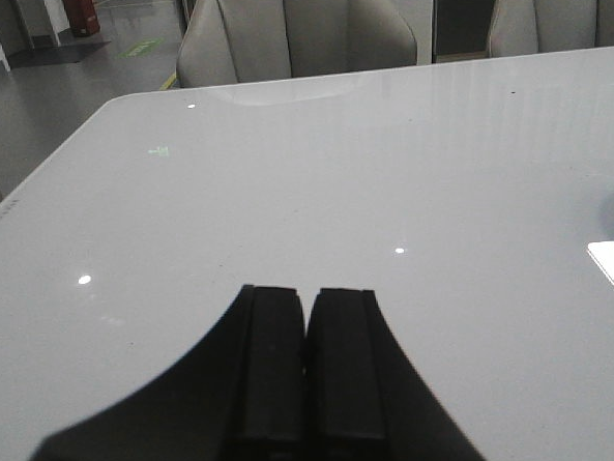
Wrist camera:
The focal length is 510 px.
<question>Estimate the camera's range to the spot at 470,456. Use mm. Answer in JSON.</question>
<answer>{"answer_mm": 70}</answer>
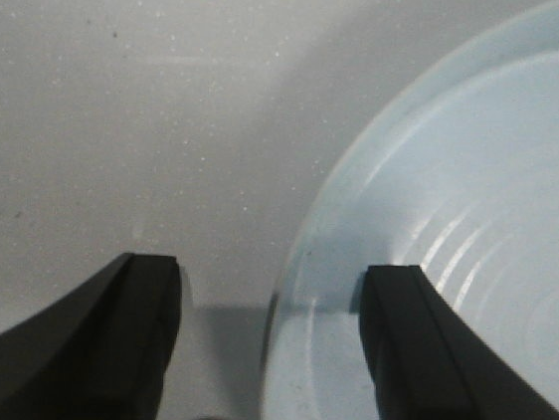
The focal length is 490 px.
<question>Estimate the camera's range to the spot at 20,3. Use mm. Answer in JSON.</question>
<answer>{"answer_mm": 111}</answer>
